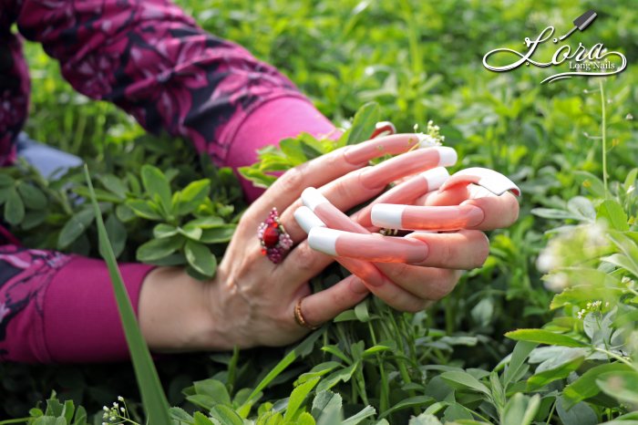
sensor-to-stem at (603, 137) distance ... 24.9 inches
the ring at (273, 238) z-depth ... 25.1 inches
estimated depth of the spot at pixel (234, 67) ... 32.0 inches
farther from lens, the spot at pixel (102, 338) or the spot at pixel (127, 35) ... the spot at pixel (127, 35)
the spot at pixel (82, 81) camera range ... 34.5 inches
